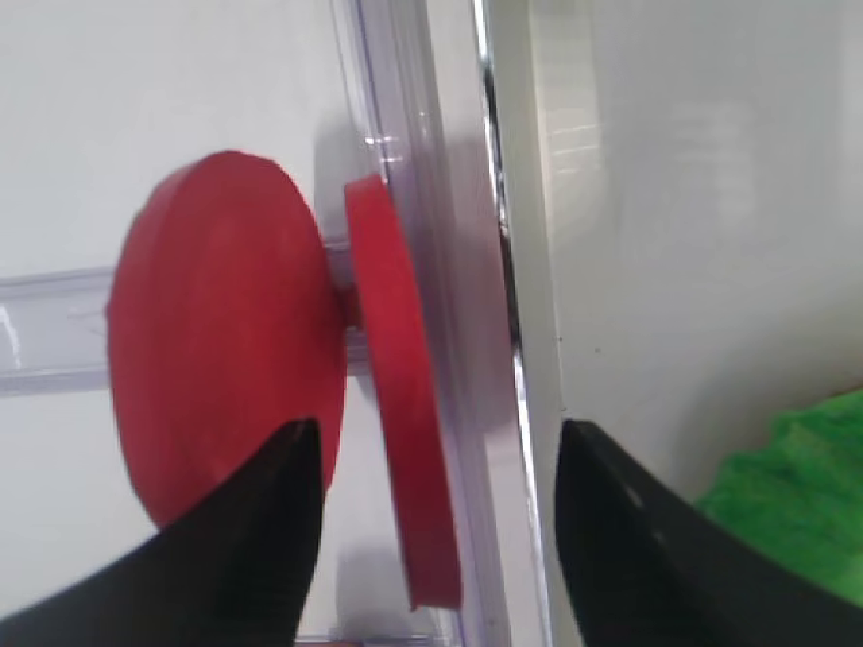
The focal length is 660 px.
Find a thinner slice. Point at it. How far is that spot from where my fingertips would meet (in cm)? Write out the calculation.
Where the fingertips would meet: pixel (438, 446), depth ≈ 12.1 cm
Thinner slice: pixel (398, 405), depth ≈ 9.7 cm
Forward = object depth - fingertip depth = 9.7 - 12.1 = -2.4 cm
Right of the fingertips ≈ -0.6 cm
Down from the fingertips ≈ -1.2 cm
Total distance = sqrt(forward^2 + right^2 + down^2) = sqrt((-2.4)^2 + (-0.6)^2 + (-1.2)^2) = 2.7 cm
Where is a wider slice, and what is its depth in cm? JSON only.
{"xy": [223, 364], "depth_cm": 11.3}
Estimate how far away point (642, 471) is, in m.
0.10
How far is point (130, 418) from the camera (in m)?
0.10
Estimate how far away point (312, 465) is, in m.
0.11
